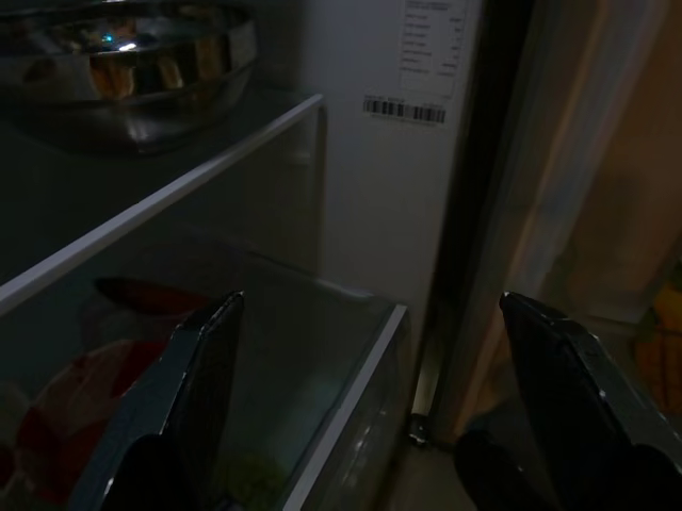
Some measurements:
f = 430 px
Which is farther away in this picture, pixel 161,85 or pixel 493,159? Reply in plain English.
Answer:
Pixel 493,159 lies farther out.
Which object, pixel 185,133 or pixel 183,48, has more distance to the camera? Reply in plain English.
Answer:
That would be pixel 185,133.
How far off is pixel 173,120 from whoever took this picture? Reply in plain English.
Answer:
It's 25.7cm away.
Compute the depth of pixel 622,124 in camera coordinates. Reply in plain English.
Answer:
Roughly 30.9cm.
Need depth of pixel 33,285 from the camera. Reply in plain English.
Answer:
Looks like 20.0cm.
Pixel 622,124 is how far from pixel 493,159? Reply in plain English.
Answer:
Roughly 9.8cm in a straight line.
